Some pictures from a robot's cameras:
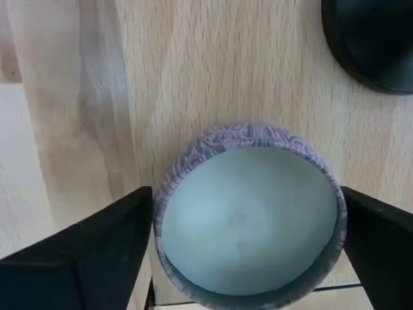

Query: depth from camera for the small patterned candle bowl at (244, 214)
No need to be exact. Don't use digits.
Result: ten centimetres
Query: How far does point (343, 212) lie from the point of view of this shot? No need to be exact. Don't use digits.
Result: nine centimetres
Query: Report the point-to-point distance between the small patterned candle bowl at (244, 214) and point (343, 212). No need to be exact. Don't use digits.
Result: three centimetres
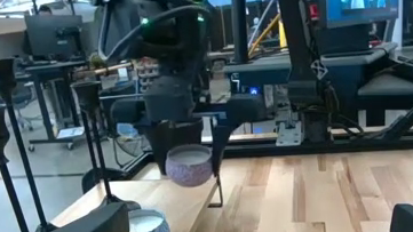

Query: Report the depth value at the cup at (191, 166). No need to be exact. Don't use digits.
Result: forty-five centimetres
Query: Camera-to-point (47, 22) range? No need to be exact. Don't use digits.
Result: two hundred ninety-three centimetres
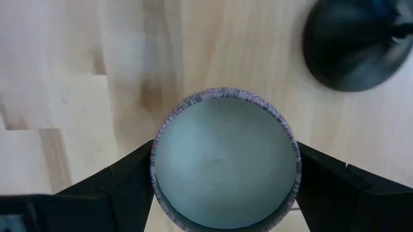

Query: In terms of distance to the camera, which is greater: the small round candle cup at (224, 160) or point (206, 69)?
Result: point (206, 69)
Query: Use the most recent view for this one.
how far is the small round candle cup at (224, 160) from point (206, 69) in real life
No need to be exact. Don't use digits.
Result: six centimetres
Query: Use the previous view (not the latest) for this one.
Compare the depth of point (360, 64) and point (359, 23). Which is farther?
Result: point (359, 23)
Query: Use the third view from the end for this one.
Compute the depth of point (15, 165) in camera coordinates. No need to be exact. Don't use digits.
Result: sixteen centimetres
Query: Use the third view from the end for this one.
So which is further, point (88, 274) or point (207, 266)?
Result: point (207, 266)
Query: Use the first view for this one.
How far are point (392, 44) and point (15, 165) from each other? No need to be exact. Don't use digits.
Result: nineteen centimetres
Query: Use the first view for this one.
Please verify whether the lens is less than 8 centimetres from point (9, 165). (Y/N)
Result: N
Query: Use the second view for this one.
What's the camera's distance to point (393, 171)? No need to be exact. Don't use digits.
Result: fifty-four centimetres
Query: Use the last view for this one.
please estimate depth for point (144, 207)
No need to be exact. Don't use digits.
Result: nine centimetres
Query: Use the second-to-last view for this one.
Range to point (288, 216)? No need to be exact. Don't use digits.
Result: forty-seven centimetres
